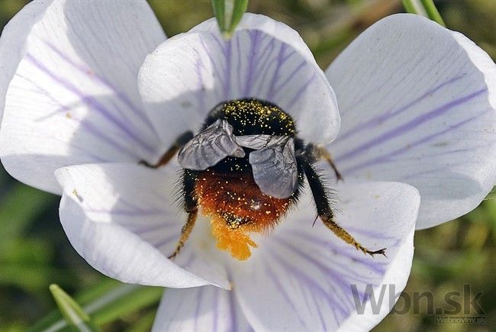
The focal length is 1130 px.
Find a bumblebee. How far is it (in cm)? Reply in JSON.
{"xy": [249, 175], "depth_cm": 9.3}
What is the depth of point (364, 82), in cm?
10.6
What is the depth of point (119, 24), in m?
0.10
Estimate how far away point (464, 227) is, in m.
0.14
